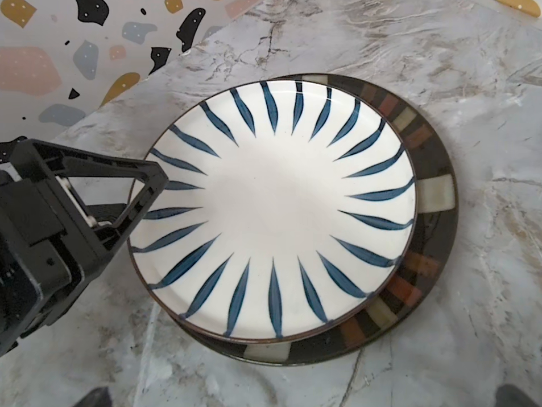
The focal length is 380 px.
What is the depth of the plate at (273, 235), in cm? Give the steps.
True size: about 19.6 cm
Edges: (249, 342), (304, 80)
Size in the image = sqrt((304 - 249)^2 + (342 - 80)^2) = 268 px
Depth = focal length * true size / size in the image = 380 * 19.6 / 268 = 27.8 cm
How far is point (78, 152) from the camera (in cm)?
19.6
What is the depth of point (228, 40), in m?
0.42
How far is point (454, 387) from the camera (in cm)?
21.7
